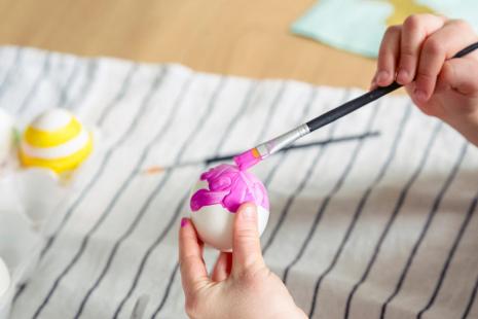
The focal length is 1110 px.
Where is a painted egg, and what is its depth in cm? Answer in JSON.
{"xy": [225, 204], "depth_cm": 60.9}
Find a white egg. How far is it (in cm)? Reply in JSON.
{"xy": [220, 221], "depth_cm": 61.0}
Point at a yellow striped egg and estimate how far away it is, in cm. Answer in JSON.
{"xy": [56, 142], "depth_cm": 78.2}
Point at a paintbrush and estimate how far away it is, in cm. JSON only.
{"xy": [284, 149], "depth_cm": 82.0}
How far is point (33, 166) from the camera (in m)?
0.791
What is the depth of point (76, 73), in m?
0.909
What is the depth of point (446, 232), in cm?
72.8
